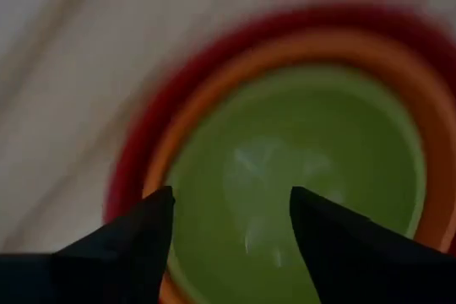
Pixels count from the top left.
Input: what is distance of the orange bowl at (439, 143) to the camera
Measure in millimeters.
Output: 190 millimeters
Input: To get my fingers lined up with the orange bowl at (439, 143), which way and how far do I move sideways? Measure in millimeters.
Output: 149 millimeters to the right
